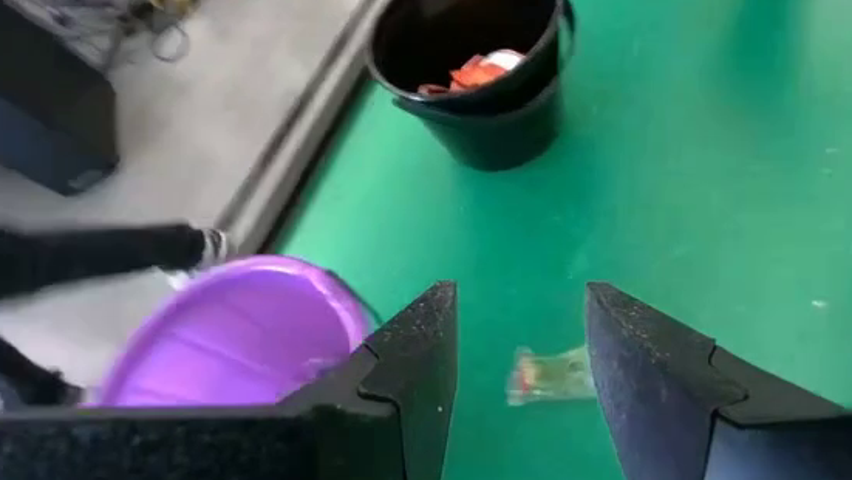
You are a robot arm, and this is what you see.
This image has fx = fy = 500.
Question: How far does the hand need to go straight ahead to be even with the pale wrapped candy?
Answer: 7.0 in

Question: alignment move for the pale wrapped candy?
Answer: Right by 1.4 in; down by 6.2 in

